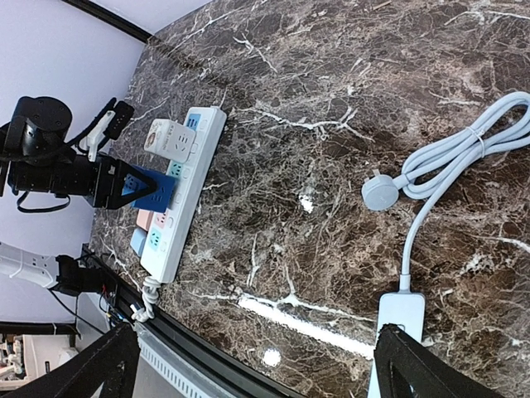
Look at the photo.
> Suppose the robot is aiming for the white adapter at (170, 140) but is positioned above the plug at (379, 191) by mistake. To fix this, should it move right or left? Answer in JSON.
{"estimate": "left"}
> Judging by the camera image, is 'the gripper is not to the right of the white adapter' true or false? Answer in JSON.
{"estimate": "false"}
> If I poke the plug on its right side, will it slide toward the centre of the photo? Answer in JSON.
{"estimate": "yes"}
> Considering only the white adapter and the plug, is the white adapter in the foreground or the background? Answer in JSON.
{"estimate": "the background"}
